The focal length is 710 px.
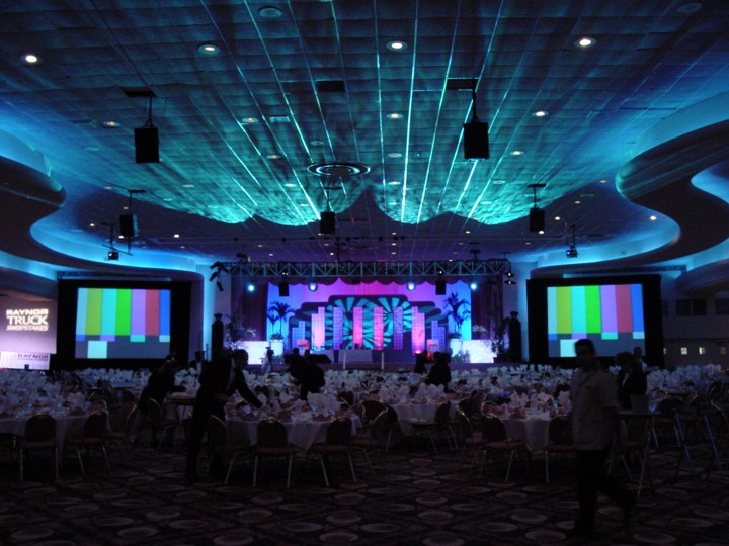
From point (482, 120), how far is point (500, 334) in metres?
16.1

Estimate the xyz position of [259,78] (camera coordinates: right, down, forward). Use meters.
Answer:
(-1.18, -2.20, 8.02)

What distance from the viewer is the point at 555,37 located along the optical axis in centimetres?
703

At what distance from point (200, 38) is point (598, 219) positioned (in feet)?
39.9

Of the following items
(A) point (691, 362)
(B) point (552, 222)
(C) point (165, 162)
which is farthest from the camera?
(A) point (691, 362)

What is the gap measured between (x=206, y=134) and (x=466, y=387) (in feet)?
22.2

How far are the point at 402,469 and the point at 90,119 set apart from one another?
239 inches

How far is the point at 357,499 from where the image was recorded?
687 centimetres

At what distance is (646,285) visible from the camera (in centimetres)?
2308

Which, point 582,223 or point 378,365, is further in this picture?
point 378,365

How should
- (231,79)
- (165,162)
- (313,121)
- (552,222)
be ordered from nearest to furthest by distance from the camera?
(231,79), (313,121), (165,162), (552,222)

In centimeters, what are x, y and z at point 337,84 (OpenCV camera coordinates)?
(-31, -217, 817)

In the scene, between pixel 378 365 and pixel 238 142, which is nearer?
pixel 238 142

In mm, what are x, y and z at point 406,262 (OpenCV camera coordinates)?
(1426, -361, 24141)

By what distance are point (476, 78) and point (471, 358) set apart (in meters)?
18.0

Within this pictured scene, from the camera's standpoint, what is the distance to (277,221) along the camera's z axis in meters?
16.8

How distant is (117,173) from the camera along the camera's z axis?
1218 cm

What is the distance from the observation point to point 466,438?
8289mm

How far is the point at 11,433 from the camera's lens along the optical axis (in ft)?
26.5

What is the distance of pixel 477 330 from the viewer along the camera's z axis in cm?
2531

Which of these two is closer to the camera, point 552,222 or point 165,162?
point 165,162

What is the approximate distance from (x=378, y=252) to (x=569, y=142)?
39.4ft

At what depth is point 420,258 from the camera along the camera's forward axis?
2383 cm
